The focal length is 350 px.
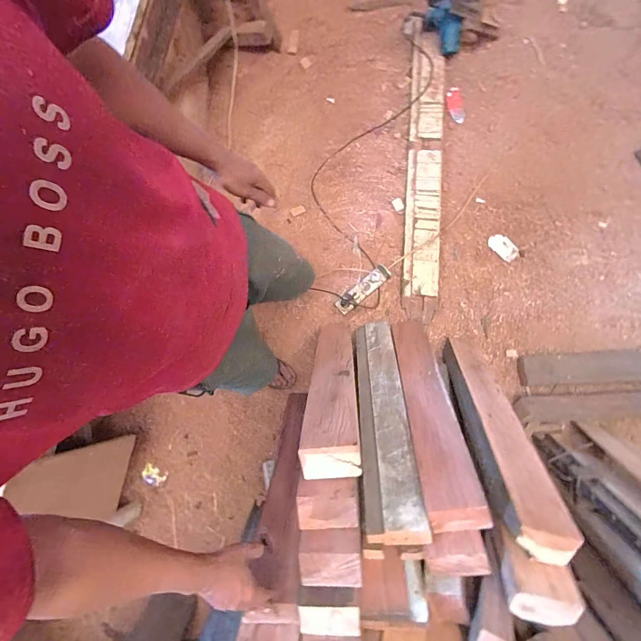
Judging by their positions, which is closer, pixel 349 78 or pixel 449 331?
pixel 449 331

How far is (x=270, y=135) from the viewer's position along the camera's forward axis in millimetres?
1732

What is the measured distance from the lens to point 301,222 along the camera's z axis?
1.574 meters

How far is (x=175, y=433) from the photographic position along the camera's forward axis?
56.10 inches

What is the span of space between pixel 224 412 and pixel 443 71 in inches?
75.15

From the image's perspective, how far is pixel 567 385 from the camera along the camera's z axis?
4.454ft

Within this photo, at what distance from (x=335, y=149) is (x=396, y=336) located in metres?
0.932

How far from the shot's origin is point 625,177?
167.0 cm

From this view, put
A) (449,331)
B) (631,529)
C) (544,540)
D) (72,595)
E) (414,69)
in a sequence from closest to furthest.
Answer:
(72,595) → (544,540) → (631,529) → (449,331) → (414,69)

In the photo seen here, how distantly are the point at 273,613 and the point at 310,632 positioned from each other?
0.072 m

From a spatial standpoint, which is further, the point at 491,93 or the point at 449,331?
the point at 491,93

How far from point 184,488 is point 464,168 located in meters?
1.817

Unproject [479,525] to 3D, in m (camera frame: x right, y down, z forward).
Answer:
(0.318, 0.410, 0.701)

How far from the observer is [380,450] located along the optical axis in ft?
2.890

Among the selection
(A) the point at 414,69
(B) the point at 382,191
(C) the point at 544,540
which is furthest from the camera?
(A) the point at 414,69

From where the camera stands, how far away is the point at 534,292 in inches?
59.17

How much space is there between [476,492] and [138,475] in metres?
1.249

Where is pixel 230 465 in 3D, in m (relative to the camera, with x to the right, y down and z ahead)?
(-0.349, 0.565, 1.364)

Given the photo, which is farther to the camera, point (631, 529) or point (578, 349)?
point (578, 349)

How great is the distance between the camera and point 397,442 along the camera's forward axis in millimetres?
883

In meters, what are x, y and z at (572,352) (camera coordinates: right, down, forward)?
(1.035, 0.132, 1.440)

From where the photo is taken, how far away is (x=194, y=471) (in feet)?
4.572

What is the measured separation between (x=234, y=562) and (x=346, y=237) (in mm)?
1265
